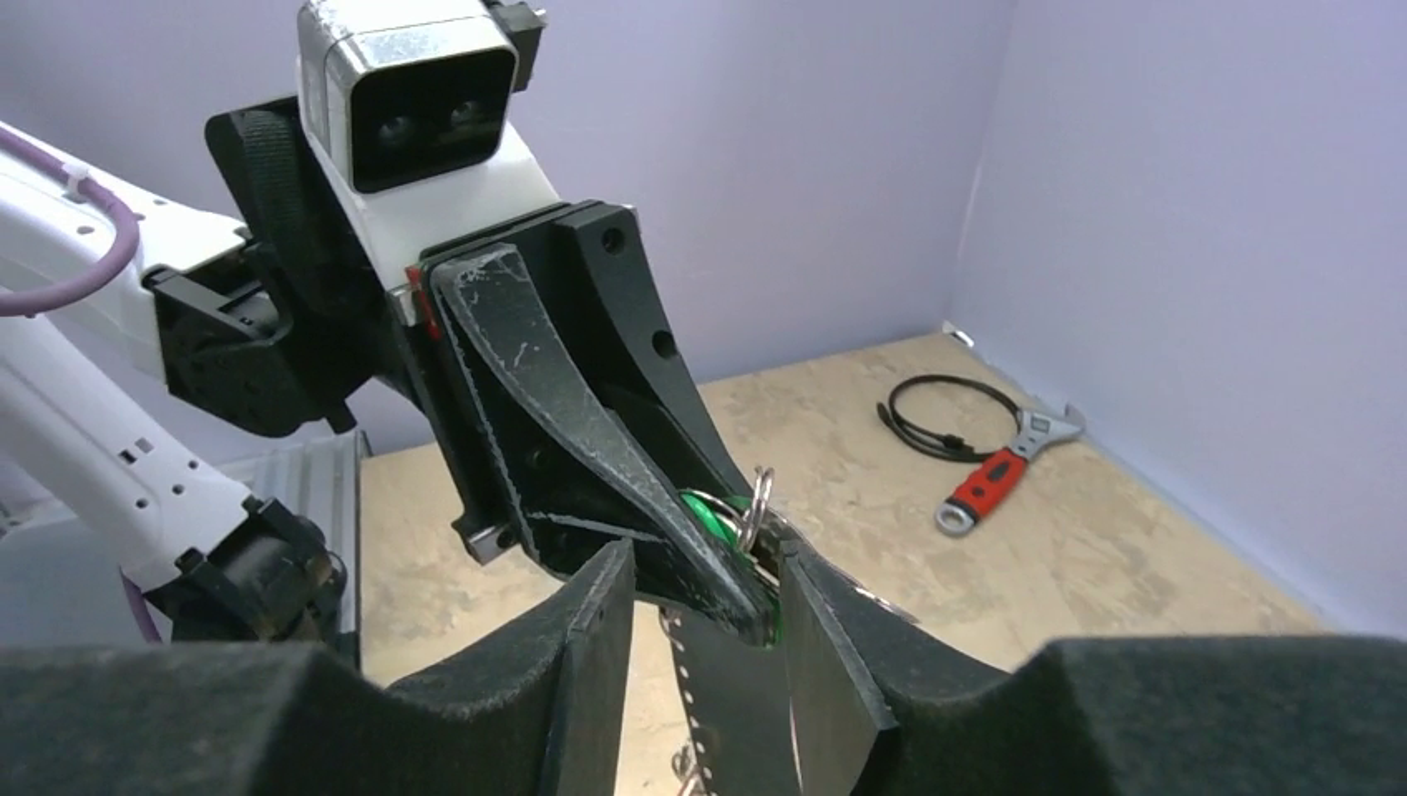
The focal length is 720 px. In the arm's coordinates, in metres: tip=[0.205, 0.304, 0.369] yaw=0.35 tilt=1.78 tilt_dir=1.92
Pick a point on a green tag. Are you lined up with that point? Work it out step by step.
Green tag: at (707, 514)
Spot straight below the gripper: below the picture
Error right in the picture ≈ -0.001 m
Error up in the picture ≈ 0.036 m
Picture right, in the arm's axes = (cos(yaw), sin(yaw)) = (cos(0.35), sin(0.35)) = (0.939, 0.343)
Picture up, in the arm's axes = (-sin(yaw), cos(yaw)) = (-0.343, 0.939)
Move = error right · picture right + error up · picture up = -0.001 · (0.939, 0.343) + 0.036 · (-0.343, 0.939) = (-0.013, 0.033) m
New position = tip + move = (0.205, 0.304) + (-0.013, 0.033) = (0.192, 0.337) m
Length of the move = √((-0.013)² + 0.033²) = 0.035 m
Lined up (within 0.02 m)? 0.035 ≥ 0.02, so no
